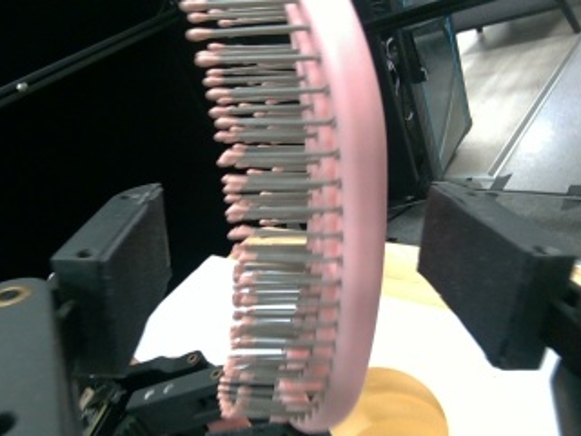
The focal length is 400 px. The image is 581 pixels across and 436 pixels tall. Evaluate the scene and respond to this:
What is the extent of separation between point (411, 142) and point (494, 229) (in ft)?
5.270

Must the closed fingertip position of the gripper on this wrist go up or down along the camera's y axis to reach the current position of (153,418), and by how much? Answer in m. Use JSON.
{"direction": "down", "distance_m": 0.080}

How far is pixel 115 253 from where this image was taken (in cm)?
7.3

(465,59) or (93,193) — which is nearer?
(93,193)

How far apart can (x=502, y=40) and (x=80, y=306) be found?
3.654 metres

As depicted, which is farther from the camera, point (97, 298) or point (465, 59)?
point (465, 59)

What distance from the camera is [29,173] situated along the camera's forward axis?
0.981 meters

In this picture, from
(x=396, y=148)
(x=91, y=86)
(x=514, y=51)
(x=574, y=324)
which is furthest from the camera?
(x=514, y=51)

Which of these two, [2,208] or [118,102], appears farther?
[118,102]

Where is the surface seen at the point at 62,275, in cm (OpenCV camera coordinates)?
(-4.2, 1.1, 7.0)

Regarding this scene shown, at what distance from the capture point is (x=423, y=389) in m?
0.218

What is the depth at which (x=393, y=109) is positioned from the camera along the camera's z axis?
1.499 meters

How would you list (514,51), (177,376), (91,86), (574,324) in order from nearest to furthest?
(574,324), (177,376), (91,86), (514,51)

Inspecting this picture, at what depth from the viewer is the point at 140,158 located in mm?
1176

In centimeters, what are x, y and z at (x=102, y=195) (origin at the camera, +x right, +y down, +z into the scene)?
(-54.8, -6.6, 111.7)

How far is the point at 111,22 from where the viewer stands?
1.061 metres

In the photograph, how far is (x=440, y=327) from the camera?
36.3cm

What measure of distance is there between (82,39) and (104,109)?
0.616ft

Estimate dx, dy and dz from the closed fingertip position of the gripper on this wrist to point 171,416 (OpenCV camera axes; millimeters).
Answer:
(-53, 79, 54)

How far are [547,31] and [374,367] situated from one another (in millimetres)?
3420

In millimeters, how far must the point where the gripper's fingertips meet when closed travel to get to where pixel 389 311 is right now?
314

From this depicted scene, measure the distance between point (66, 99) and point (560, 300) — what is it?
3.895 feet

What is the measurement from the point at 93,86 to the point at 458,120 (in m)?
1.635

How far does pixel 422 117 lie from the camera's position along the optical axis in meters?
1.582

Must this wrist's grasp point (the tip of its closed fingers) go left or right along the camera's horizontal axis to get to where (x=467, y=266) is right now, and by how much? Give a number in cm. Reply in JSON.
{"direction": "right", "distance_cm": 3.8}

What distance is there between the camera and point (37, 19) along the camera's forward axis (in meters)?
0.936

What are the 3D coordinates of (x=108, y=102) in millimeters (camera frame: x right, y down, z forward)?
(-519, -328, 1088)
